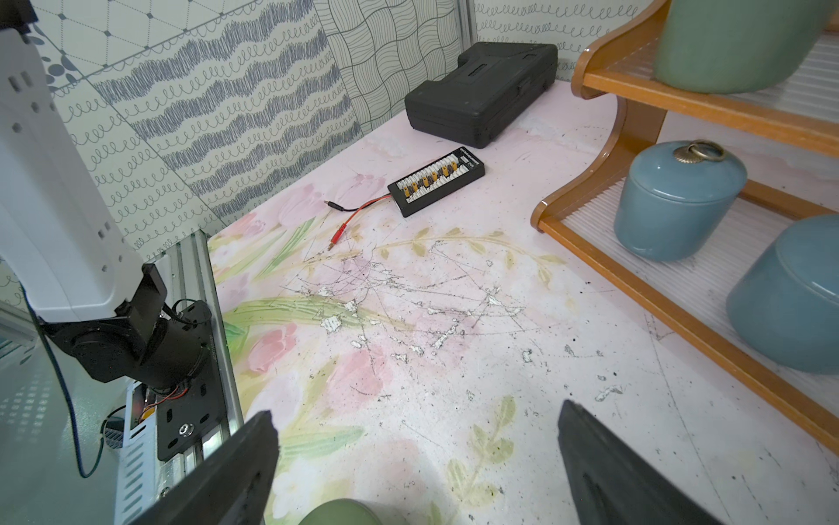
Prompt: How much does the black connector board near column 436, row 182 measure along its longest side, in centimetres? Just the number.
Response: 14.1

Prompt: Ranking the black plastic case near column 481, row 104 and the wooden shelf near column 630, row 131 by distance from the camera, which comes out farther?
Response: black plastic case

